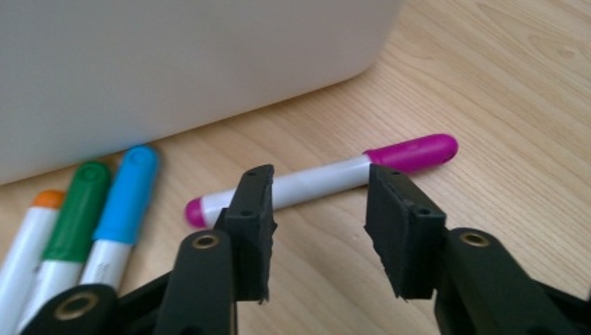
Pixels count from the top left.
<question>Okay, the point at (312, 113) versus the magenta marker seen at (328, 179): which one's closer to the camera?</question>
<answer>The closer one is the magenta marker seen at (328, 179).</answer>
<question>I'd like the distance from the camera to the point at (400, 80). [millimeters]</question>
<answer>The depth is 180 mm.</answer>
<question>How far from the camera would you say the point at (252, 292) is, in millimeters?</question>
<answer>Estimated at 75 mm.</answer>
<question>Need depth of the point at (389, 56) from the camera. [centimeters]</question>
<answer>That's 18.6 cm.</answer>
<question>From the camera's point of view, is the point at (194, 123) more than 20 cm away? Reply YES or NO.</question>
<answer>NO</answer>
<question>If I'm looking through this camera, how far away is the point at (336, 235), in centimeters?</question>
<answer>14.6 cm or so.</answer>
